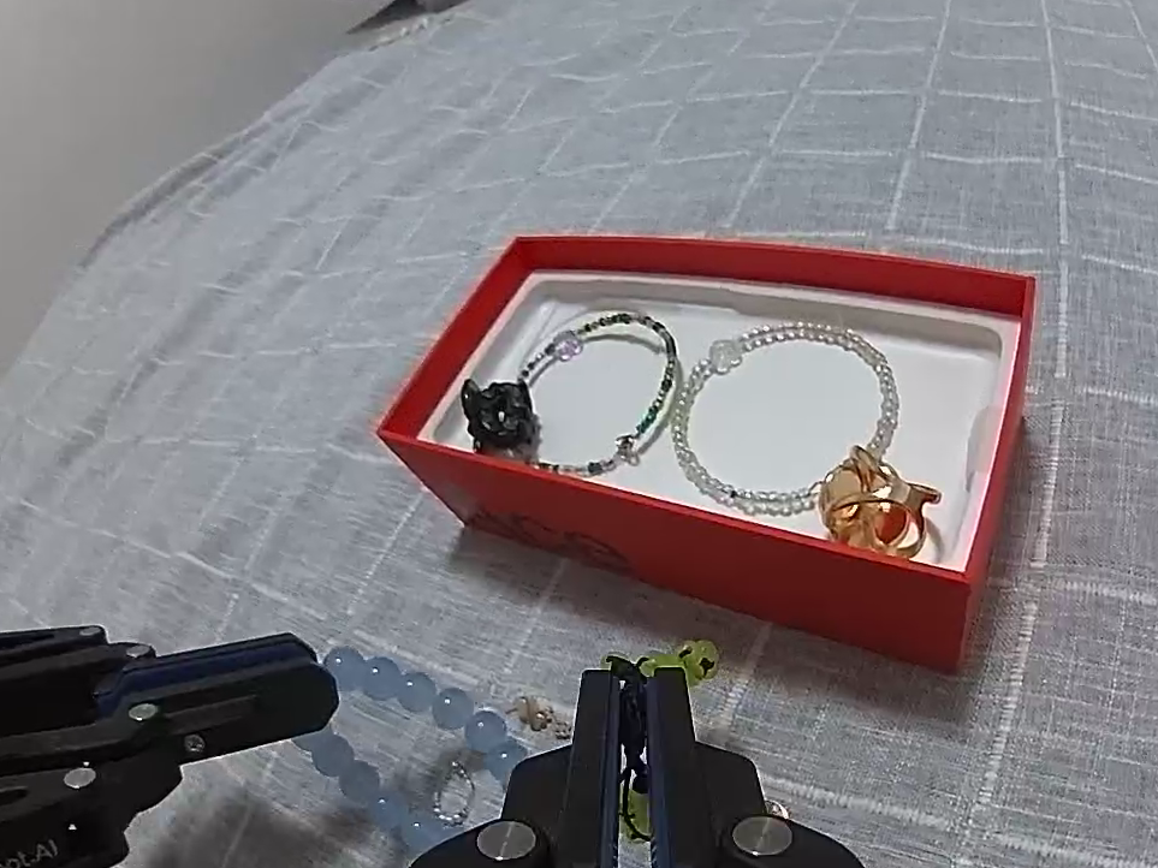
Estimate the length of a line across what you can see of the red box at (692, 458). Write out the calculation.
Real span ≈ 11.2 cm
Endpoints: (657, 584), (754, 243)
Span in the image = sqrt((754 - 657)^2 + (584 - 243)^2) = 355 px
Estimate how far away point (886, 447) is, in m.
0.190
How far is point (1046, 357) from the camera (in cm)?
23.0
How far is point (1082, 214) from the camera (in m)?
0.262
